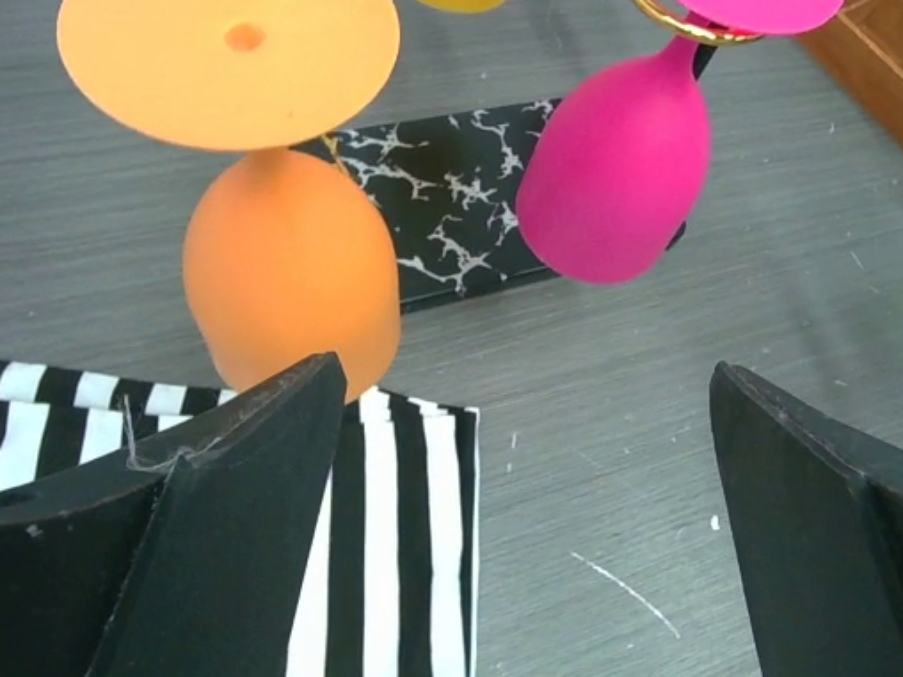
Q1. how far in front of the tool tip is the striped cloth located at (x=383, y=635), along the approach
A1. Around 0.8 centimetres to go.

Q2. Is the striped cloth right of the gripper or left of it?
A2. Left, I think.

